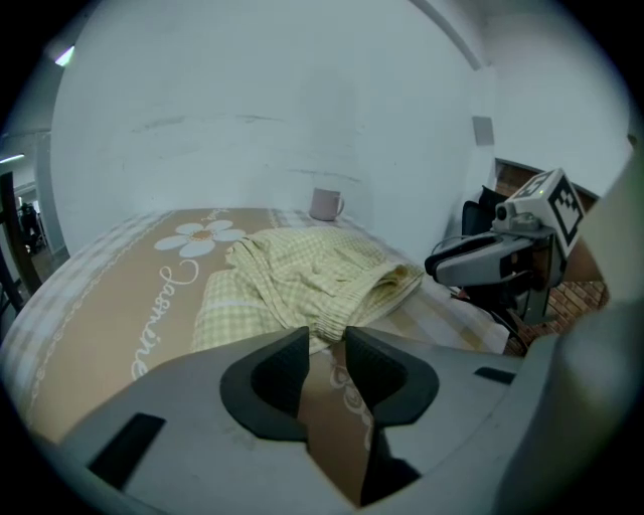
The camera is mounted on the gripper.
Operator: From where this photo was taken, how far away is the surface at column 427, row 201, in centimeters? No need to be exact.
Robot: About 76 centimeters.
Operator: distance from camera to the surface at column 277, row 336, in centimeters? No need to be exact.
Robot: About 8 centimeters.
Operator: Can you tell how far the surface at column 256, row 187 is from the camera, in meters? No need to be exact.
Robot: About 0.44 meters.
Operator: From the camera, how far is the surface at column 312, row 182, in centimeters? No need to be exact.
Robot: About 50 centimeters.
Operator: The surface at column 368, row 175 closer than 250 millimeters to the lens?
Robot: No.
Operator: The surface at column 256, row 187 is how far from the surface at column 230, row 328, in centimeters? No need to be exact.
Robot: About 48 centimeters.
